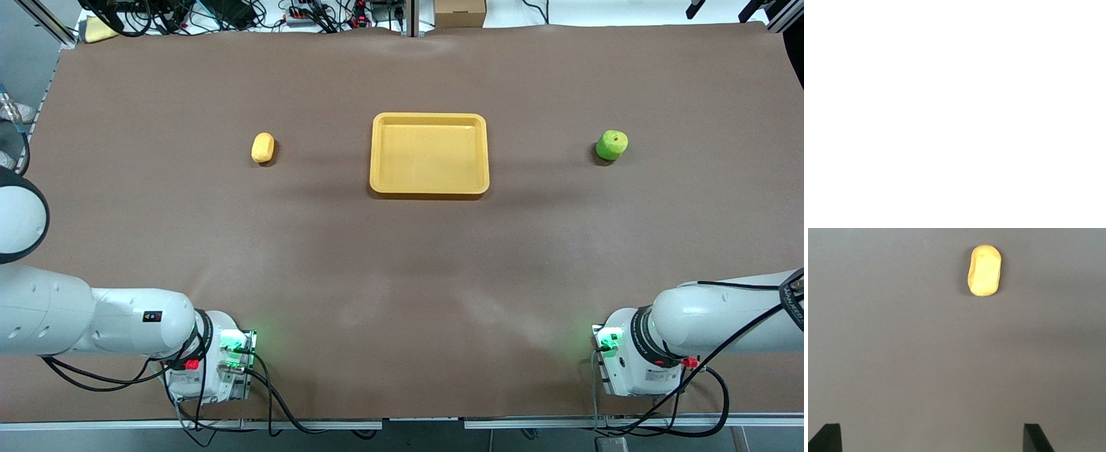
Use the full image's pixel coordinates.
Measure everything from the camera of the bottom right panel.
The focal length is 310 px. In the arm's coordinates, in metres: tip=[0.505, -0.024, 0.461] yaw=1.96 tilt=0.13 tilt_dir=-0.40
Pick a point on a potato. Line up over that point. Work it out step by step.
Potato: pixel (985, 271)
Spot straight below the gripper: (968, 316)
Gap right in the image ~ 0.033 m
Gap up in the image ~ 0.088 m
Image right, in the arm's axes = (cos(yaw), sin(yaw)) = (cos(1.96), sin(1.96)) = (-0.379, 0.925)
Image up, in the arm's axes = (-sin(yaw), cos(yaw)) = (-0.925, -0.379)
Move = gap right * image right + gap up * image up = 0.033 * (-0.379, 0.925) + 0.088 * (-0.925, -0.379) = (-0.094, -0.003) m
Goal = tip + move = (0.505, -0.024) + (-0.094, -0.003) = (0.411, -0.027) m
Distance to move = sqrt((-0.094)**2 + (-0.003)**2) = 0.094 m
Already lined up (within 0.02 m)? 0.094 >= 0.02, so no
